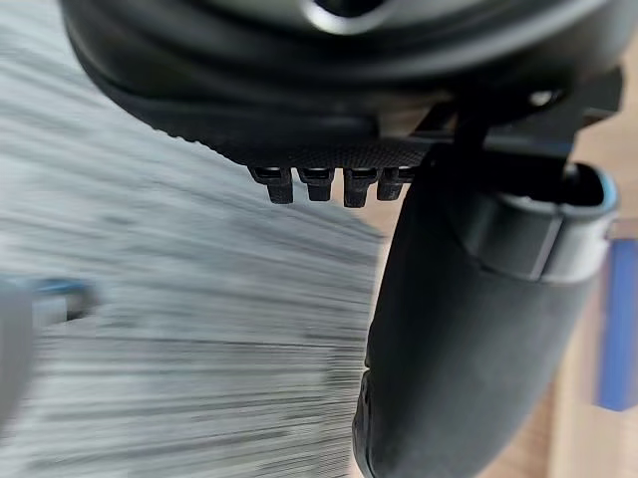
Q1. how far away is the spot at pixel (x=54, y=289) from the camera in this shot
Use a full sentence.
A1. The estimated depth of the spot at pixel (x=54, y=289) from the camera is 0.471 metres.

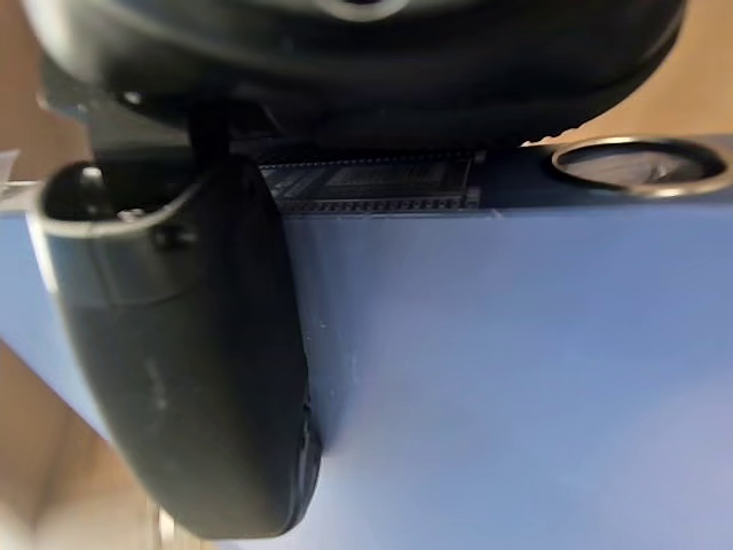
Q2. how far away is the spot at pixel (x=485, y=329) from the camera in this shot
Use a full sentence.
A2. The estimated depth of the spot at pixel (x=485, y=329) from the camera is 0.066 metres.

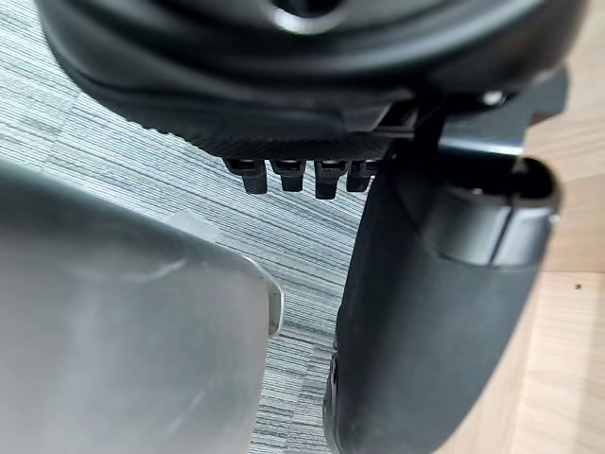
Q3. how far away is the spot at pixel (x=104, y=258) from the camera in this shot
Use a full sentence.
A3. The estimated depth of the spot at pixel (x=104, y=258) from the camera is 0.085 metres.

